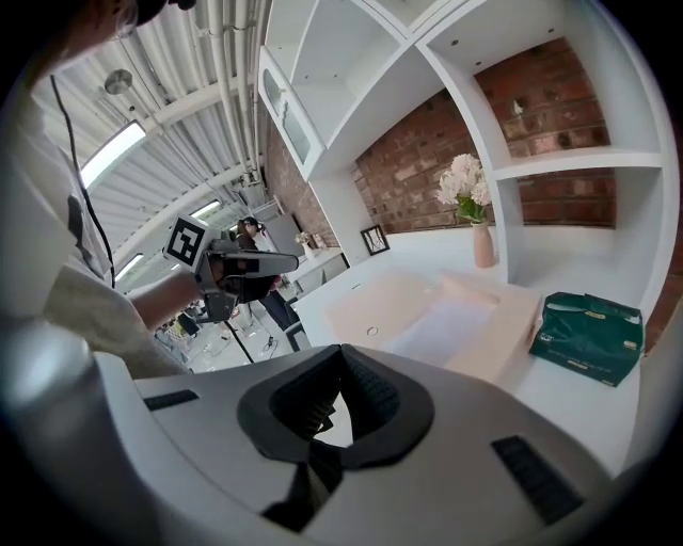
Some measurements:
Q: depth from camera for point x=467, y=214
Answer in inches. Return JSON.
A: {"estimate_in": 13}
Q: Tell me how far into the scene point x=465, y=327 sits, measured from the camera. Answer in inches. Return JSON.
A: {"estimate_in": 10}
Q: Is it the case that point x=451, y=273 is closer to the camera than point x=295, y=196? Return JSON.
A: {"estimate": true}
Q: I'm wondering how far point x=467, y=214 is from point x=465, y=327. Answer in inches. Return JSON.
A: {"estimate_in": 10}
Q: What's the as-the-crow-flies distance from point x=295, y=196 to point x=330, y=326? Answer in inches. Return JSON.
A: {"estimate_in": 82}
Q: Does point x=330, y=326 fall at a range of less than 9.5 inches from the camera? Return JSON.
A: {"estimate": false}
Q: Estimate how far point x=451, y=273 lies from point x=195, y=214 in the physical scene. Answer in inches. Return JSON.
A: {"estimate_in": 175}
